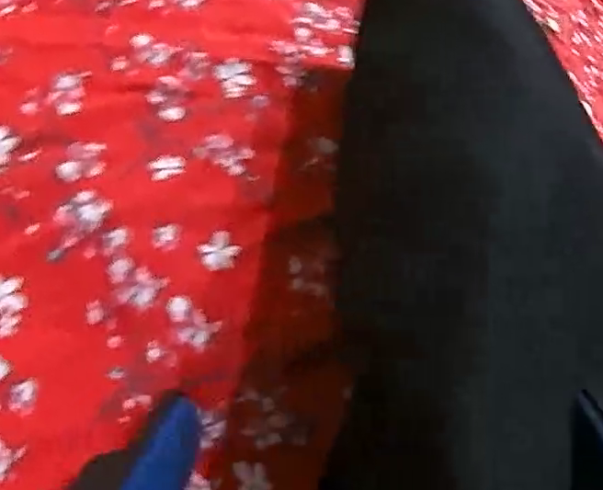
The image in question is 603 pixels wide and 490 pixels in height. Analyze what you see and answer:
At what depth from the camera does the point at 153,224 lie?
0.437 feet

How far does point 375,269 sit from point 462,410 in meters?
0.034

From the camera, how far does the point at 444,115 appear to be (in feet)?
0.396

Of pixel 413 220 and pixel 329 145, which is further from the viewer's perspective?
pixel 329 145

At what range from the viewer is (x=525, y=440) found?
0.307 feet

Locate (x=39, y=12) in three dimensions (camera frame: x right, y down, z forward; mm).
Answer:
(-76, -65, 139)

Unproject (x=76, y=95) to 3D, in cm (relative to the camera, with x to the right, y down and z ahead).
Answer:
(-5.9, -3.8, 13.6)

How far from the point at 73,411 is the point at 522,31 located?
147mm

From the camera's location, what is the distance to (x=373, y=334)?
0.104 meters

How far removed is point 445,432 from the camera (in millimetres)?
88

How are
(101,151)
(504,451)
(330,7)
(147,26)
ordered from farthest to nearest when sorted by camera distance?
1. (330,7)
2. (147,26)
3. (101,151)
4. (504,451)

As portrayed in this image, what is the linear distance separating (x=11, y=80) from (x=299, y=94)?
8.7 centimetres

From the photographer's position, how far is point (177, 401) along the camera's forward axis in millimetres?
108

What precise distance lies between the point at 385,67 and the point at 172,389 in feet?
0.298

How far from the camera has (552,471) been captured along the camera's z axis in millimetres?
96

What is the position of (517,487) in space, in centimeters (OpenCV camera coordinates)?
(3.8, 4.4, 9.0)

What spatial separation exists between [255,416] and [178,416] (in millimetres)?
26

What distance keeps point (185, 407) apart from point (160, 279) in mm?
33

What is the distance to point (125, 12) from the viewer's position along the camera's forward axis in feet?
0.503

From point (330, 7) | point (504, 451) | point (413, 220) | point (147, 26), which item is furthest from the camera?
point (330, 7)

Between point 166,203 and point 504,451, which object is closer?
point 504,451

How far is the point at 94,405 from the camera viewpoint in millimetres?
110

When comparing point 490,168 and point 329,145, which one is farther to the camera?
point 329,145
